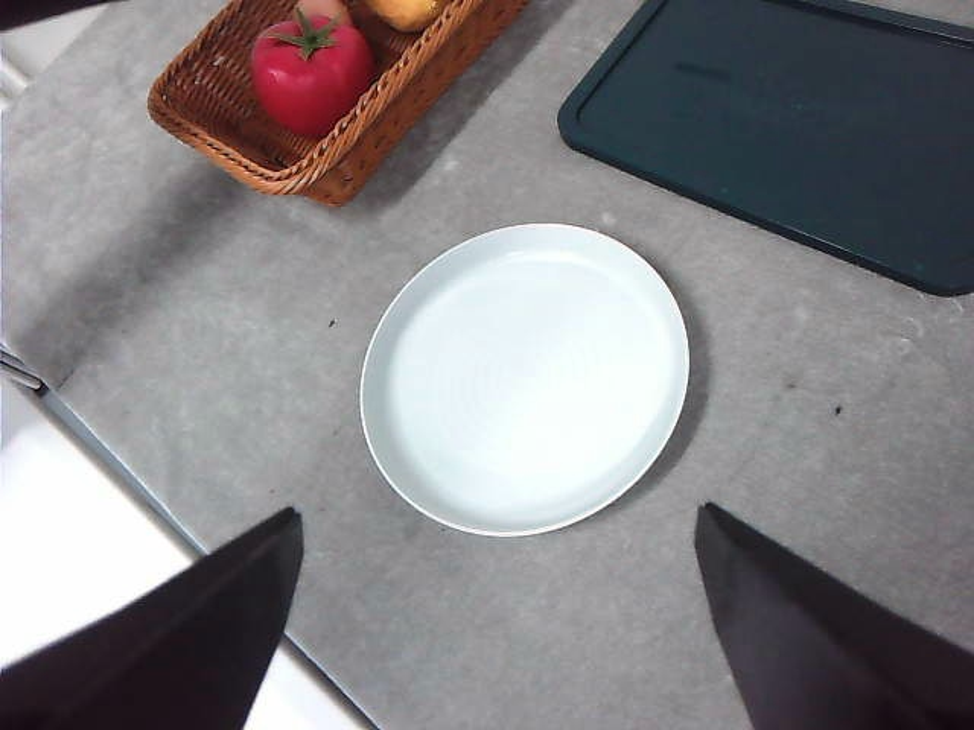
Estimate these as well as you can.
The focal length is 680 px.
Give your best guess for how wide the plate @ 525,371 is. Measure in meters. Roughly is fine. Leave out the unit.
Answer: 0.18
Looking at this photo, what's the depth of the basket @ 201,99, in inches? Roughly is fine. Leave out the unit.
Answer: 20
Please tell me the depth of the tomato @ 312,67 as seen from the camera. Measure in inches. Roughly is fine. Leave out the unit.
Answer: 18
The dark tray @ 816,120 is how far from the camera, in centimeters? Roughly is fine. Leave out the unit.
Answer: 40
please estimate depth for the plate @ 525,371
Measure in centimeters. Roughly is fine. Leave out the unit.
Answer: 39
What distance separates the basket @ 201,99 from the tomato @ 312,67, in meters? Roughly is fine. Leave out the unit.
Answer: 0.12
